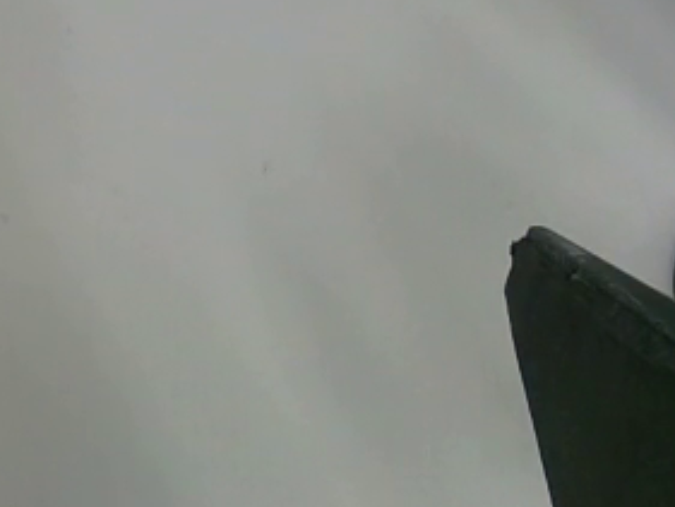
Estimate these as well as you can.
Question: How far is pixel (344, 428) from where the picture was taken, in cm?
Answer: 39.4 cm

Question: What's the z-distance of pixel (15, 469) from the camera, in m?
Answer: 0.372 m

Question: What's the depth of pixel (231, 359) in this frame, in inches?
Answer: 15.7 in

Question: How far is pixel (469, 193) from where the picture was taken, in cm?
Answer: 44.0 cm

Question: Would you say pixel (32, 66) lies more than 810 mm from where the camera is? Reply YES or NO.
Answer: NO

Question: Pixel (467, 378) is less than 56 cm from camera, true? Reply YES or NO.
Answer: YES

